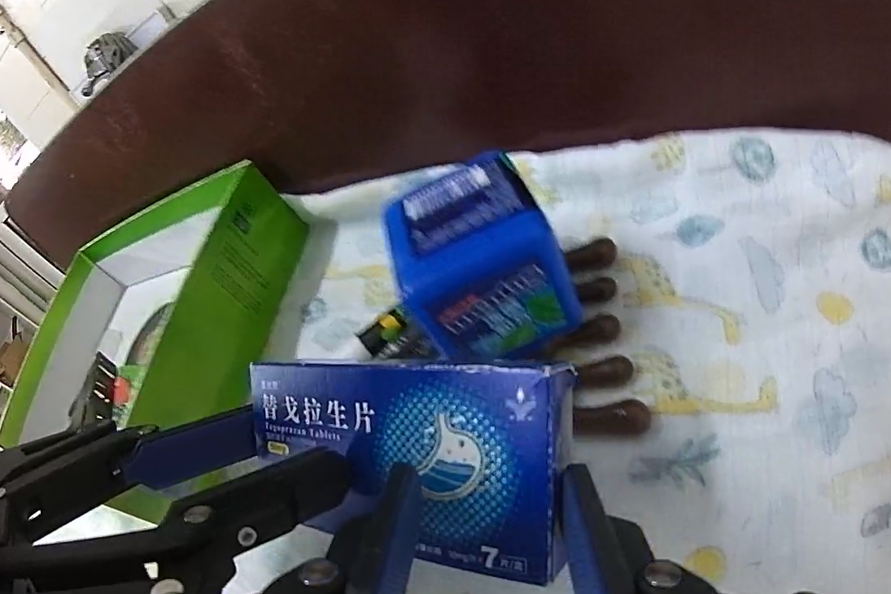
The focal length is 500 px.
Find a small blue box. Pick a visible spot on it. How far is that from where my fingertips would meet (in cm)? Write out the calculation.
Where the fingertips would meet: pixel (496, 492), depth ≈ 12.9 cm
Small blue box: pixel (480, 271), depth ≈ 15.0 cm
Ahead = object depth - fingertip depth = 15.0 - 12.9 = 2.1 cm
Right of the fingertips ≈ -0.5 cm
Down from the fingertips ≈ -6.2 cm
Straight-line distance = sqrt(ahead^2 + right^2 + down^2) = sqrt(2.1^2 + (-0.5)^2 + (-6.2)^2) = 6.6 cm
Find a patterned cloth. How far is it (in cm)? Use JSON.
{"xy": [828, 348], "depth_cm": 16.2}
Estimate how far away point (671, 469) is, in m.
0.165
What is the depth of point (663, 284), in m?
0.202
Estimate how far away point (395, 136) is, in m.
0.240
